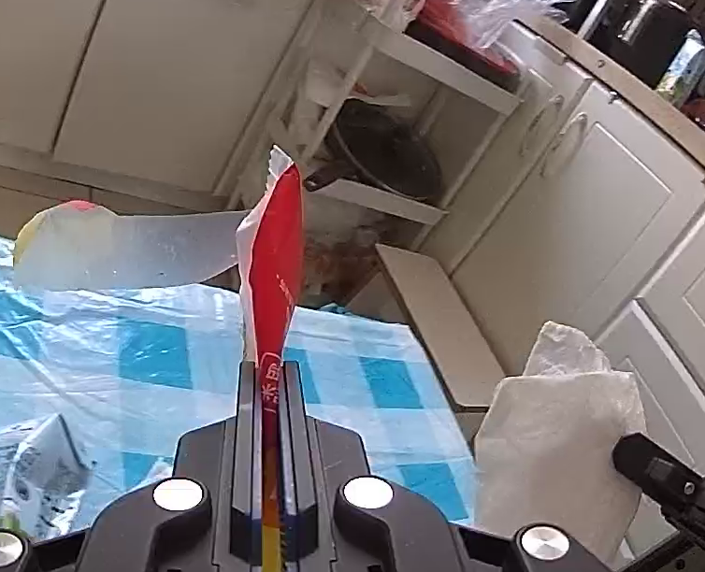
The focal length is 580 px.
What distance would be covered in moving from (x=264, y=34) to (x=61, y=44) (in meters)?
0.379

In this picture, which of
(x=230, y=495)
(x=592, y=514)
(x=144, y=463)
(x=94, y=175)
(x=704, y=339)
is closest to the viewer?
(x=230, y=495)

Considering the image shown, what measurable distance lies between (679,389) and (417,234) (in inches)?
25.35

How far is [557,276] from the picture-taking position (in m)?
0.946

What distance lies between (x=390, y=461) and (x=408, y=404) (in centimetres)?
7.4

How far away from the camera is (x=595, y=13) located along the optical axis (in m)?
1.085

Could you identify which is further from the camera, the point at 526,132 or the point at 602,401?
the point at 526,132

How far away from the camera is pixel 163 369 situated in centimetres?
38.5

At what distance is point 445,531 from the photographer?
7.3 centimetres

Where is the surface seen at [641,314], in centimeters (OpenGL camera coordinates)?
(44.4, -5.1, -80.2)

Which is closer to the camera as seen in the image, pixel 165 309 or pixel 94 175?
pixel 165 309

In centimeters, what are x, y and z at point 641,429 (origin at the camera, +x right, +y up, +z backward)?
(12.8, -6.4, -22.4)

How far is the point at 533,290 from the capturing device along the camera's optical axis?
0.985 meters

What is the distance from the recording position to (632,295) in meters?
0.820

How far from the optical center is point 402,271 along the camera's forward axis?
1058mm

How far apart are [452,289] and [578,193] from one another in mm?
311

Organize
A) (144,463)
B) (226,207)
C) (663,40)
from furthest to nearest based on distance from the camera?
(226,207)
(663,40)
(144,463)

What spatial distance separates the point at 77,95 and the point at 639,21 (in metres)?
1.143

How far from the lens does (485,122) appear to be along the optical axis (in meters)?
1.096

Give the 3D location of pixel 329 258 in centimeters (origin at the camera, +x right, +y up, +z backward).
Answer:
(-4.6, 5.6, -116.7)

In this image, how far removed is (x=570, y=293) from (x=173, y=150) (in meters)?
0.811

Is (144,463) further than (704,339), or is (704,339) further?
(704,339)

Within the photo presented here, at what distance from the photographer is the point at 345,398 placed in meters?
0.471
